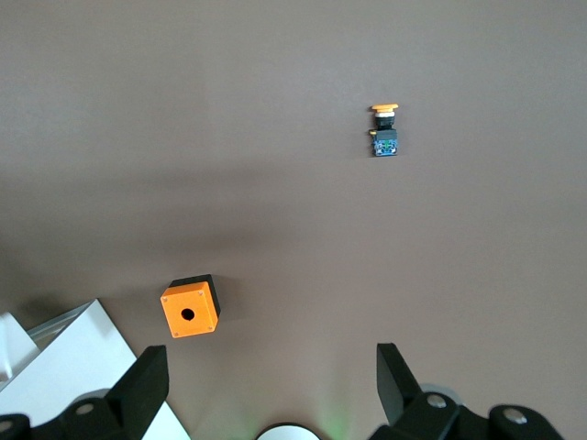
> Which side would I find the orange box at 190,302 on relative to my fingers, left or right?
Left.
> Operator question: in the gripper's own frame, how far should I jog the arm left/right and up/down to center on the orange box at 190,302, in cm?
Left 16 cm, down 12 cm.
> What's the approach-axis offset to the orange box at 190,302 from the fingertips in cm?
40 cm.
